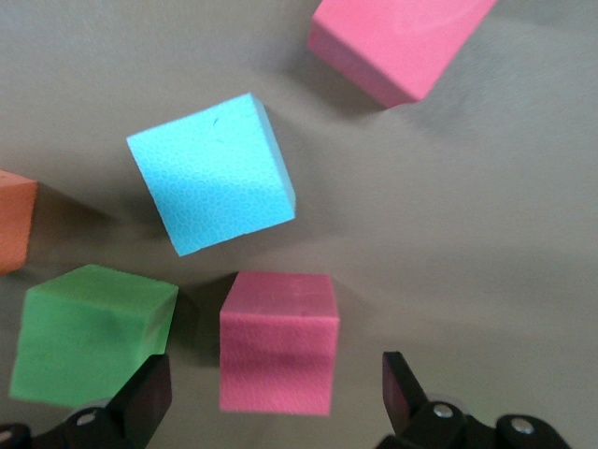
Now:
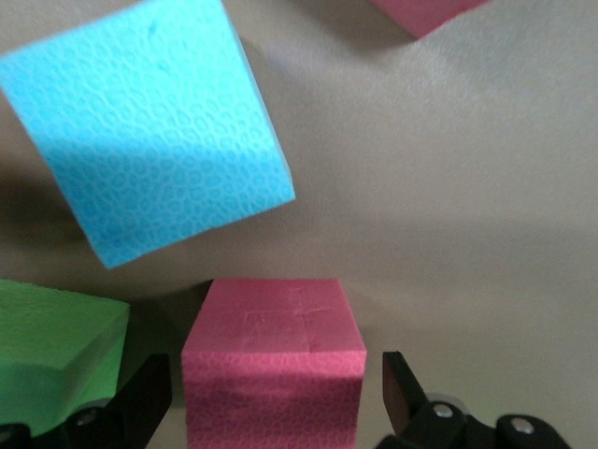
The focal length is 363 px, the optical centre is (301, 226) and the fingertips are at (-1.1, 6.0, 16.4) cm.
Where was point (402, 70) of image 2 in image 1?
[376, 128]
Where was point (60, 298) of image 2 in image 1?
[134, 279]
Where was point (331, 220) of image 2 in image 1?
[324, 232]
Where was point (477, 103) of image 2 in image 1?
[431, 151]
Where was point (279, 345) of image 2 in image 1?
[283, 312]
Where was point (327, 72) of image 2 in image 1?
[324, 129]
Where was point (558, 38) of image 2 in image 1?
[488, 108]
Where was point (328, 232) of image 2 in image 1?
[322, 241]
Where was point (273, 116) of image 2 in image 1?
[286, 158]
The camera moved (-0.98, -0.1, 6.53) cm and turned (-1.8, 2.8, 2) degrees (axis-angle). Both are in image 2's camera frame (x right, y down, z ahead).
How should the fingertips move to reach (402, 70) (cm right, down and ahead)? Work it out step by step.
Match in image 1: (376, 128)
Lens distortion: small
Corrected for the turn = (376, 128) rotated by (1.8, -2.8, -2) degrees = (355, 114)
Parallax in x = 355 - 402 = -47 px
Pixels from centre = 355 - 301 = 54 px
Depth = (focal length * move right - pixels from centre * move ahead) / parallax = (363 * (-0.98) - 54 * 6.53) / (-47) = (-355.74 - 352.62) / (-47) = -708.36 / (-47) = 15.1 cm
Right of the camera = (x - centre x) * depth / focal length = (402 - 301) * 15.1 / 363 = 4.2 cm
Down from the camera = (y - centre y) * depth / focal length = (70 - 226) * 15.1 / 363 = -6.5 cm
Offset = (right, down, depth) - fingertips = (4.2, -6.5, 15.1) - (-1.1, 6.0, 16.4) = (5.3, -12.5, -1.3) cm
Between the fingers? no
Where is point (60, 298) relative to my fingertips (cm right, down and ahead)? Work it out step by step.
Match in image 1: (134, 279)
Lens distortion: small
Corrected for the turn = (134, 279) rotated by (1.8, -2.8, -2) degrees = (115, 275)
Parallax in x = 115 - 60 = 55 px
Pixels from centre = 115 - 301 = -186 px
Depth = (focal length * move right - pixels from centre * move ahead) / parallax = (363 * (-0.98) - (-186) * 6.53) / 55 = (-355.74 - (-1214.58)) / 55 = 858.84 / 55 = 15.6 cm
Right of the camera = (x - centre x) * depth / focal length = (60 - 301) * 15.6 / 363 = -10.4 cm
Down from the camera = (y - centre y) * depth / focal length = (298 - 226) * 15.6 / 363 = 3.1 cm
Offset = (right, down, depth) - fingertips = (-10.4, 3.1, 15.6) - (-1.1, 6.0, 16.4) = (-9.3, -2.9, -0.8) cm
Between the fingers? no
